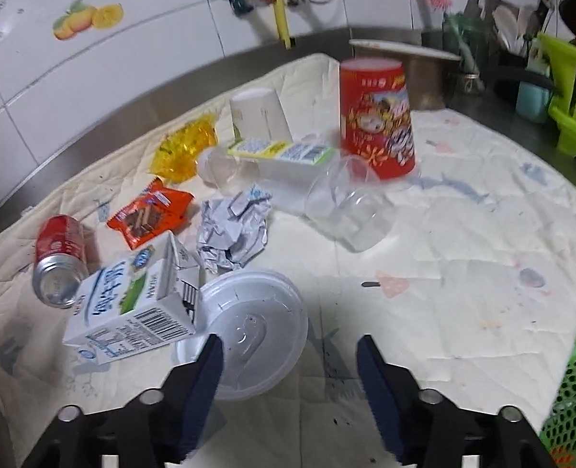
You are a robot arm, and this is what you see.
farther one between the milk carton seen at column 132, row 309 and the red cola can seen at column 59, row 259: the red cola can
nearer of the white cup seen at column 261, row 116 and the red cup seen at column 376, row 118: the red cup
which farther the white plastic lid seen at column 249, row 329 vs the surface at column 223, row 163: the surface at column 223, row 163
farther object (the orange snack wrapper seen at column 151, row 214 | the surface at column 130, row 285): the orange snack wrapper seen at column 151, row 214
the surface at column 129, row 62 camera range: 13 in
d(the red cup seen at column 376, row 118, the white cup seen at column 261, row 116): 5 in
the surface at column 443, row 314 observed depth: 7 in
